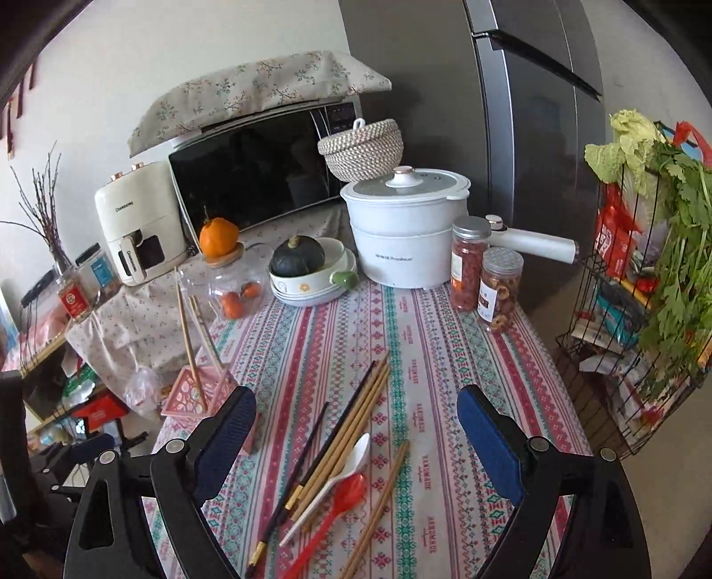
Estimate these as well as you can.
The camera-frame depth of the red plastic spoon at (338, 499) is 23.2 cm.
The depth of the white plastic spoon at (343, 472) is 26.0 cm.
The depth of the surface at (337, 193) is 63.2 cm.
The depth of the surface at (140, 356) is 57.5 cm.
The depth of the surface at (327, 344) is 42.3 cm.
